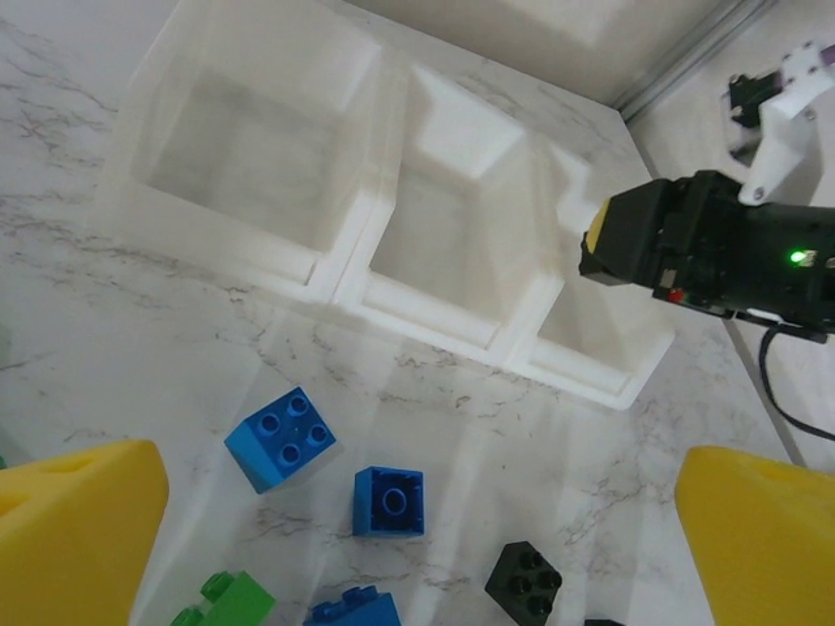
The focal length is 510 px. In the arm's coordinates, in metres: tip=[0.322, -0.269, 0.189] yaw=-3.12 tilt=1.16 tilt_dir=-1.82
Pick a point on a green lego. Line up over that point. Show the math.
Green lego: pixel (225, 603)
Where the gripper would land: (206, 560)
Offset right in the image ≈ 0.005 m
Offset up in the image ≈ -0.017 m
Image right, in the arm's axes = (cos(yaw), sin(yaw)) = (cos(-3.12), sin(-3.12)) = (-1.000, -0.022)
Image up, in the arm's axes = (-sin(yaw), cos(yaw)) = (0.022, -1.000)
Move = offset right · image right + offset up · image up = 0.005 · (-1.000, -0.022) + (-0.017) · (0.022, -1.000) = (-0.005, 0.017) m
Target = tip + move = (0.322, -0.269) + (-0.005, 0.017) = (0.317, -0.252) m
Distance to move = √((-0.005)² + 0.017²) = 0.018 m
Lined up to begin with (within 0.02 m)? 0.018 < 0.02, so yes
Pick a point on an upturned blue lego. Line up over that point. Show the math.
Upturned blue lego: pixel (389, 502)
Where the gripper would land: (206, 560)
Offset right in the image ≈ 0.081 m
Offset up in the image ≈ 0.031 m
Image right, in the arm's axes = (cos(yaw), sin(yaw)) = (cos(-3.12), sin(-3.12)) = (-1.000, -0.022)
Image up, in the arm's axes = (-sin(yaw), cos(yaw)) = (0.022, -1.000)
Move = offset right · image right + offset up · image up = 0.081 · (-1.000, -0.022) + 0.031 · (0.022, -1.000) = (-0.080, -0.033) m
Target = tip + move = (0.322, -0.269) + (-0.080, -0.033) = (0.242, -0.302) m
Distance to move = √((-0.080)² + (-0.033)²) = 0.087 m
Lined up to begin with (within 0.02 m)? 0.087 ≥ 0.02, so no
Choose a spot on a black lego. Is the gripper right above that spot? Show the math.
Black lego: pixel (525, 582)
Where the gripper would land: (206, 560)
Offset right in the image ≈ 0.166 m
Offset up in the image ≈ -0.002 m
Image right, in the arm's axes = (cos(yaw), sin(yaw)) = (cos(-3.12), sin(-3.12)) = (-1.000, -0.022)
Image up, in the arm's axes = (-sin(yaw), cos(yaw)) = (0.022, -1.000)
Move = offset right · image right + offset up · image up = 0.166 · (-1.000, -0.022) + (-0.002) · (0.022, -1.000) = (-0.166, -0.002) m
Target = tip + move = (0.322, -0.269) + (-0.166, -0.002) = (0.156, -0.271) m
Distance to move = √((-0.166)² + (-0.002)²) = 0.166 m
Lined up (within 0.02 m)? 0.166 ≥ 0.02, so no
